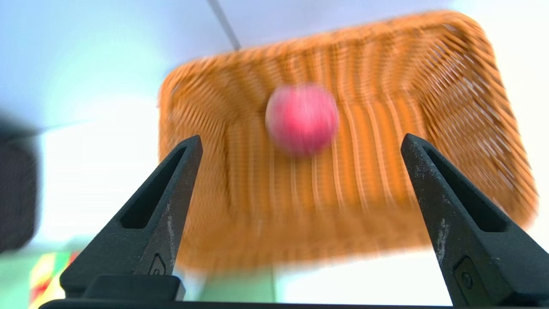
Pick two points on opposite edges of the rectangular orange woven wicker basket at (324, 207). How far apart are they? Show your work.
Physical span ≈ 19.6 cm
Edge pixels: (317, 34), (362, 254)
Span in the image = sqrt((362 - 317)^2 + (254 - 34)^2) = 225 px
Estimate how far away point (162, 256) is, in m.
0.08
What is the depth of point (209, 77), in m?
0.28
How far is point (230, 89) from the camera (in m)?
0.30
